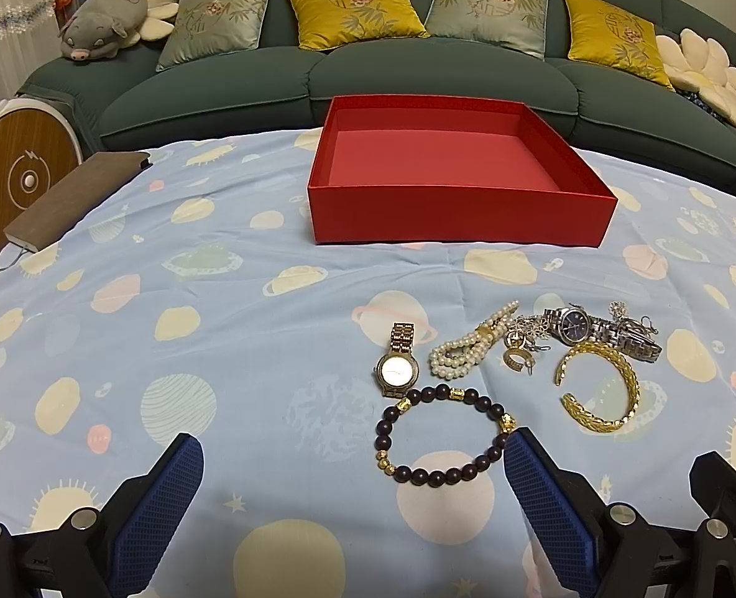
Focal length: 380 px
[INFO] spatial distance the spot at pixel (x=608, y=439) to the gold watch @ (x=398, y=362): 126 mm.
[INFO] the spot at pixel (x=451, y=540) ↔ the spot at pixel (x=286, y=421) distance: 101 mm.
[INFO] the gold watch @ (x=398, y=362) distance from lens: 201 mm.
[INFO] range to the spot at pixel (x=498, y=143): 423 mm.
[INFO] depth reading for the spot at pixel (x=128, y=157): 437 mm.
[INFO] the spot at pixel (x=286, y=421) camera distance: 188 mm.
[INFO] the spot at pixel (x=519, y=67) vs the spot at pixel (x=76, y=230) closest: The spot at pixel (x=76, y=230).
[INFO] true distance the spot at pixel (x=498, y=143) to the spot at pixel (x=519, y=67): 655 mm.
